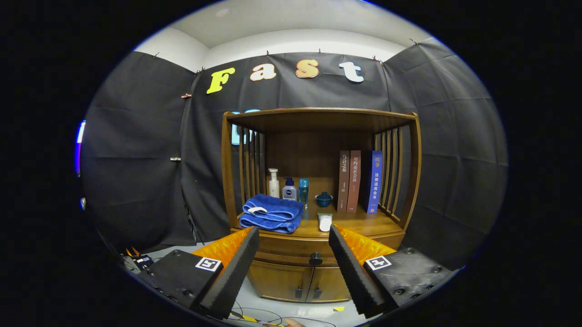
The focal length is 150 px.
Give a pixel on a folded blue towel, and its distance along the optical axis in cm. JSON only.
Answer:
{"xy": [272, 214], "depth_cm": 42.4}

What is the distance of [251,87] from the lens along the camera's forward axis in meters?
1.054

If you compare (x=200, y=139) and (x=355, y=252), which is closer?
(x=355, y=252)

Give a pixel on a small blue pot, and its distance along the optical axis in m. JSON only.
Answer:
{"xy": [323, 199], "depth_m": 0.584}

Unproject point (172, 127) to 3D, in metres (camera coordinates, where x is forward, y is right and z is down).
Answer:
(0.878, -1.027, -0.406)

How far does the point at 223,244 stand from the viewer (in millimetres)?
96

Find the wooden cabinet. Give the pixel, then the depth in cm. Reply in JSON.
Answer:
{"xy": [318, 254], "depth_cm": 34.3}

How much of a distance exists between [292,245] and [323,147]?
0.506m

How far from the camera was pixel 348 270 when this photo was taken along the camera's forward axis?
73 mm

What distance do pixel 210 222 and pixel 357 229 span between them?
1.316m

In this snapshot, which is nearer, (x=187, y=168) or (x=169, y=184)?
(x=169, y=184)

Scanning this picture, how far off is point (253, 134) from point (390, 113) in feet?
1.661

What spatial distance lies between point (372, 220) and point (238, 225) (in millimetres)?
438

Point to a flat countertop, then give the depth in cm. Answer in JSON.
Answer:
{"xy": [354, 224], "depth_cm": 42.1}

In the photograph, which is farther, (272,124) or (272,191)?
(272,191)

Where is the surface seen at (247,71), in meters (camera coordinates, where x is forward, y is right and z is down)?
(1.036, -0.441, -1.044)

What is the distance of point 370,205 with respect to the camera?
498 mm

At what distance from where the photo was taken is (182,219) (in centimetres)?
100.4

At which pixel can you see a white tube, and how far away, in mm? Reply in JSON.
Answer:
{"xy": [325, 221], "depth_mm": 402}

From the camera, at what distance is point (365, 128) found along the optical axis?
53.7 centimetres

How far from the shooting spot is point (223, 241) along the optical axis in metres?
0.101

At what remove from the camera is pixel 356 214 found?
0.505 m
